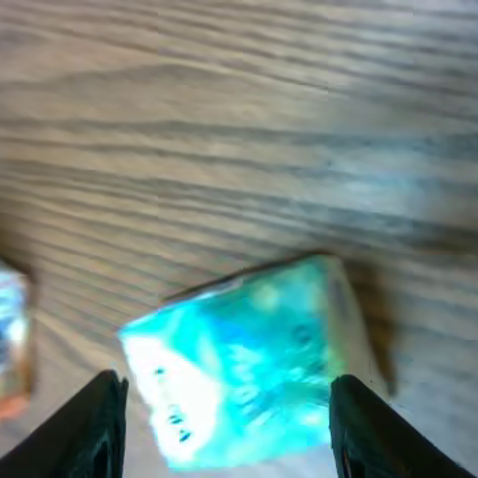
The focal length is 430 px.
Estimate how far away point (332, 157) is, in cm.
13.1
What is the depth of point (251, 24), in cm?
13.4
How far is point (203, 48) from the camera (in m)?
0.14
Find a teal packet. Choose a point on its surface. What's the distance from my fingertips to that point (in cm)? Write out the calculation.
Where the fingertips would meet: pixel (238, 395), depth ~ 9.5 cm
Teal packet: pixel (238, 353), depth ~ 12.0 cm
Ahead = object depth - fingertip depth = 12.0 - 9.5 = 2.5 cm
Right of the fingertips ~ 0.0 cm
Down from the fingertips ~ -0.2 cm
Total distance = sqrt(ahead**2 + right**2 + down**2) = sqrt(2.5**2 + 0.0**2 + (-0.2)**2) = 2.5 cm
